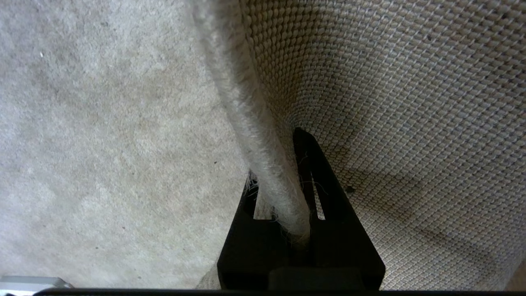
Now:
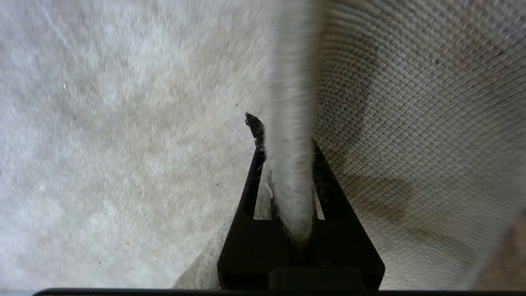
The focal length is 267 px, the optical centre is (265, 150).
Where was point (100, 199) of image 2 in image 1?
[91, 181]
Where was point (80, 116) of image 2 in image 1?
[62, 90]
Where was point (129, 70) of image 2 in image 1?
[111, 32]
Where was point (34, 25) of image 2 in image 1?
out of view
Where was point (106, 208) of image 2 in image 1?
[98, 191]
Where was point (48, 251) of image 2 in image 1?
[43, 237]
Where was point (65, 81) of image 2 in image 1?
[41, 48]
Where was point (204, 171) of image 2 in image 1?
[200, 148]
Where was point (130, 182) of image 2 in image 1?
[122, 162]
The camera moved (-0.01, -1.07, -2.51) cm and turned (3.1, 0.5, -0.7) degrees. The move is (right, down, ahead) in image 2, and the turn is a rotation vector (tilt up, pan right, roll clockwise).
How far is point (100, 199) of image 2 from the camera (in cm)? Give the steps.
Match in image 1: (91, 181)
Lens distortion: small
With the camera's turn undone = (91, 181) rotated by (-3.1, -0.5, 0.7) degrees = (86, 194)
Disparity in x = 86 − 100 = -14 px
Pixels from centre = 86 − 265 = -179 px
Depth = (focal length × move right − pixels from centre × move ahead) ÷ disparity = (267 × (-0.01) − (-179) × (-2.51)) ÷ (-14) = (-2.67 − 449.29) ÷ (-14) = -451.96 ÷ (-14) = 32.3 cm
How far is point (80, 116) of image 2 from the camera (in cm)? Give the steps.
Match in image 1: (62, 90)
Lens distortion: small
With the camera's turn undone = (62, 90) rotated by (-3.1, -0.5, 0.7) degrees = (61, 102)
Disparity in x = 61 − 80 = -19 px
Pixels from centre = 61 − 265 = -204 px
Depth = (focal length × move right − pixels from centre × move ahead) ÷ disparity = (267 × (-0.01) − (-204) × (-2.51)) ÷ (-19) = (-2.67 − 512.04) ÷ (-19) = -514.71 ÷ (-19) = 27.1 cm
